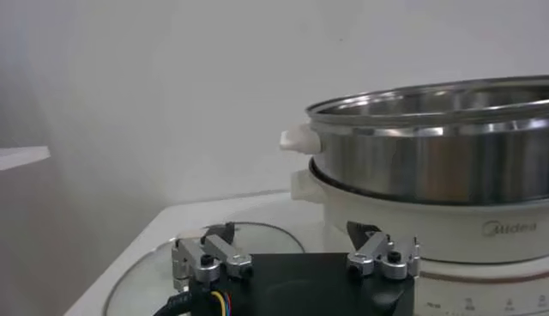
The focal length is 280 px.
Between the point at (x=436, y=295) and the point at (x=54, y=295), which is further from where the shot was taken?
The point at (x=54, y=295).
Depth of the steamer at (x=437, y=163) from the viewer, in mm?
Approx. 212 mm.
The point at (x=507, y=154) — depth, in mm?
Approx. 196 mm.
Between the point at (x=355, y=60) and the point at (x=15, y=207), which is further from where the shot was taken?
The point at (x=15, y=207).
